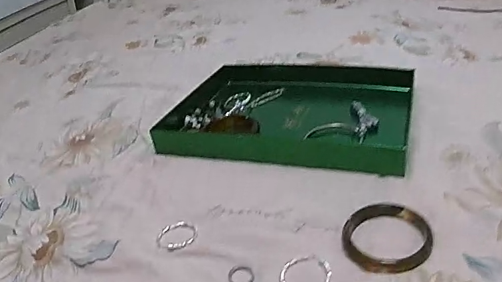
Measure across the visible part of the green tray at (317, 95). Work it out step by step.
True span ≈ 30.4 cm
Edge pixels: (179, 103), (409, 123)
Span in pixels = √((409 - 179)² + (123 - 103)²) = 231 px
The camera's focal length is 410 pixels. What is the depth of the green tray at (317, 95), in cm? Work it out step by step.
Depth = focal length · true span / span in pixels = 410 · 30.4 / 231 = 54.0 cm
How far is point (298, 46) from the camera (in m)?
0.76
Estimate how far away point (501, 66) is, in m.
0.63
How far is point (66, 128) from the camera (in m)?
0.58
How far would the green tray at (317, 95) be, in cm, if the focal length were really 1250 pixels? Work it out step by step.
Depth = focal length · true span / span in pixels = 1250 · 30.4 / 231 = 164.5 cm
